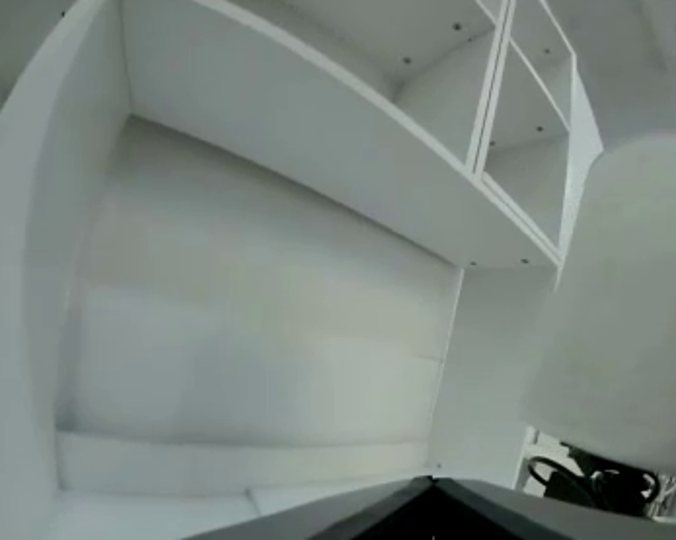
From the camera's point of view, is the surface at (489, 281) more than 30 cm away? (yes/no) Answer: yes
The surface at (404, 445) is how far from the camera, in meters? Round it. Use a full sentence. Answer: The camera is separated from the surface at (404, 445) by 0.56 m.
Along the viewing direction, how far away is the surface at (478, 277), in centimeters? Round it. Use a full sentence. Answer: Measured from the camera, the surface at (478, 277) is 63 cm away.
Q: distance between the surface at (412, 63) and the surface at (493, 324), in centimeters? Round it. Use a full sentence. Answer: A straight line from the surface at (412, 63) to the surface at (493, 324) would be 57 cm long.
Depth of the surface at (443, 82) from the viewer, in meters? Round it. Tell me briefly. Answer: The surface at (443, 82) sits 0.46 m from the camera.
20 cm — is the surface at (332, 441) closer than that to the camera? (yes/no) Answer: no
